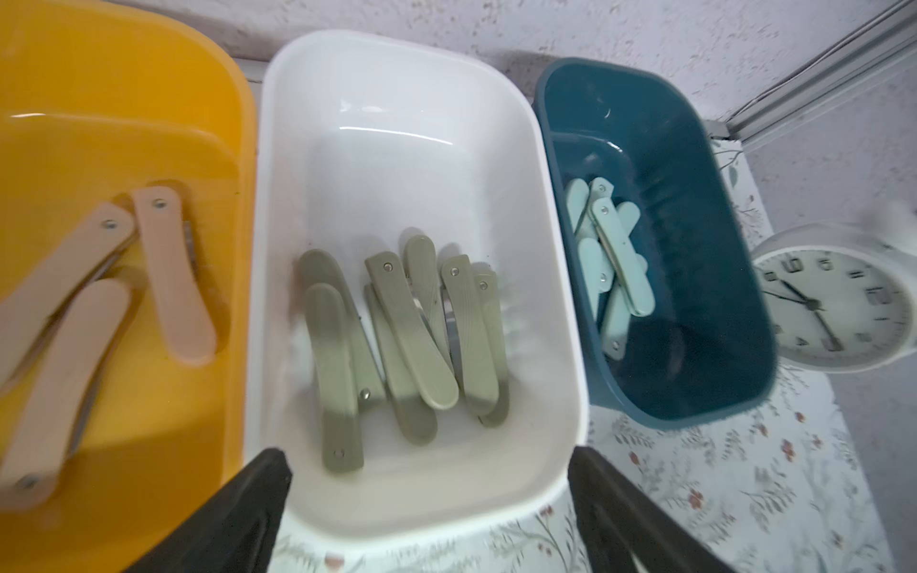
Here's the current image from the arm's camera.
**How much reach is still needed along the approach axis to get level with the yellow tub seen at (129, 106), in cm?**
about 14.2 centimetres

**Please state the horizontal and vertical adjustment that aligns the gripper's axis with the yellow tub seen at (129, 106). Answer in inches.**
left by 6.8 inches, then up by 3.6 inches

